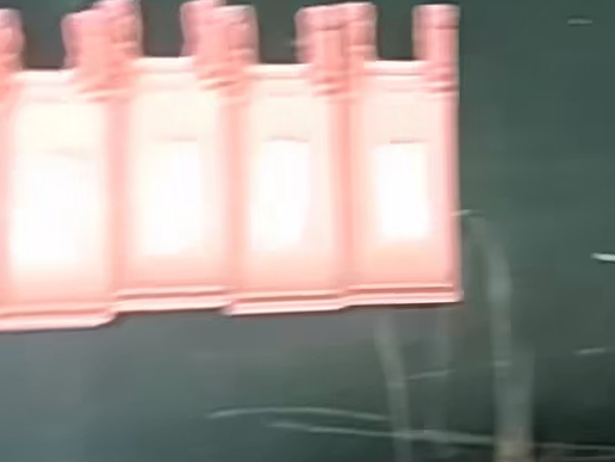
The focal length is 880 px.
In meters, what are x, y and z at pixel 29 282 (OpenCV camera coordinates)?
(-0.092, 0.018, 0.316)

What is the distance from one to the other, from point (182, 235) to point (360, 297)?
65 millimetres

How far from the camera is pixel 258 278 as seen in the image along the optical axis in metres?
0.309

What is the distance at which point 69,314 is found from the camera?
0.310 m

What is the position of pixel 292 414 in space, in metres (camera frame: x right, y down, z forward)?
(-0.005, 0.065, 0.312)

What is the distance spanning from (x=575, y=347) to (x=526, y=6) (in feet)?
0.420

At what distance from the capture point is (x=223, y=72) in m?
0.322

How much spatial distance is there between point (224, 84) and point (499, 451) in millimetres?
161

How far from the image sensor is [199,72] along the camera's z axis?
322mm

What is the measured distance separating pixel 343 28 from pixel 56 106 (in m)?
0.102

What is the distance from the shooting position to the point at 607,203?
0.315 metres

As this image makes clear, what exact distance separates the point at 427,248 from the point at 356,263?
0.025 m

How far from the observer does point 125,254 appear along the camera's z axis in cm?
31.6

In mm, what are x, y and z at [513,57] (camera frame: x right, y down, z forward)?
(76, -64, 325)

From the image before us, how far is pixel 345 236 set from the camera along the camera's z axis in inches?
12.32

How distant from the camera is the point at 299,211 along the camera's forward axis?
1.034ft

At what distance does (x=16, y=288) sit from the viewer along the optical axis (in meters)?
0.315

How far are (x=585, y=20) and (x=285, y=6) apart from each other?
0.111 metres
